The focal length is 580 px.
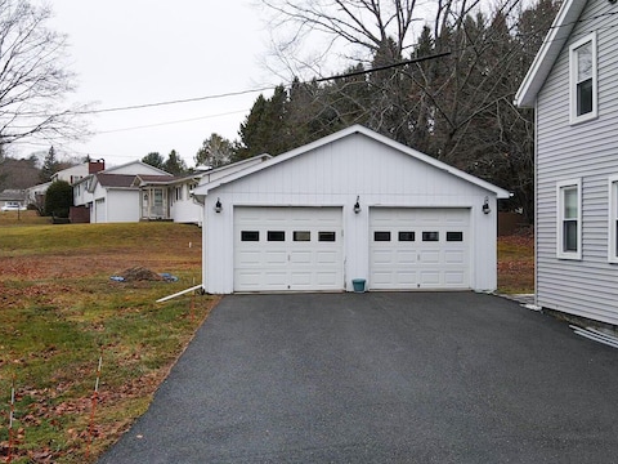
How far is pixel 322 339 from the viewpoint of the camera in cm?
942

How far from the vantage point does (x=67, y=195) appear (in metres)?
48.8

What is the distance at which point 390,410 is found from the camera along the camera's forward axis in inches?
237

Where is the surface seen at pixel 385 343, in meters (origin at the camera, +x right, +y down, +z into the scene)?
(1.21, 1.76, 9.14)

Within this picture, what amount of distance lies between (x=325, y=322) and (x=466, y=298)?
15.2 feet

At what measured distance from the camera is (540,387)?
6773 mm

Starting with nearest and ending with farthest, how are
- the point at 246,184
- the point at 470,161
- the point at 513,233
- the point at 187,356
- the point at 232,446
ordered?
the point at 232,446, the point at 187,356, the point at 246,184, the point at 470,161, the point at 513,233

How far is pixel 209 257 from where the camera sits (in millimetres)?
14406

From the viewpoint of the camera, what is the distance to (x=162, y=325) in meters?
10.7

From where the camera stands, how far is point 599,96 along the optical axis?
33.3ft

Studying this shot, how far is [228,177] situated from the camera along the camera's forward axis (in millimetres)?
14362

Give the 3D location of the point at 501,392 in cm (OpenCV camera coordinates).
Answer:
(221, 184, 659)

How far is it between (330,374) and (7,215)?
5529 cm

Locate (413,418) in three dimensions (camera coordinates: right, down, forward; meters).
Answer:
(1.05, 1.86, 5.76)

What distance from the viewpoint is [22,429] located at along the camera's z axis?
223 inches

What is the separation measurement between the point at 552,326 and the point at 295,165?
7.37 metres

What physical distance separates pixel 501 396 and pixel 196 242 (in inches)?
1019

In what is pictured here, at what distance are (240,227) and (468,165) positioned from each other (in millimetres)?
16769

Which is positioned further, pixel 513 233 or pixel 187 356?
pixel 513 233

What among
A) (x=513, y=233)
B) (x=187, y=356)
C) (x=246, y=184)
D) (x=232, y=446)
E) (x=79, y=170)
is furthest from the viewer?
(x=79, y=170)

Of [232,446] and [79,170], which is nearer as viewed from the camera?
[232,446]

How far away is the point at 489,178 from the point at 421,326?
80.8 feet

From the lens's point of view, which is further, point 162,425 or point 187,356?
point 187,356
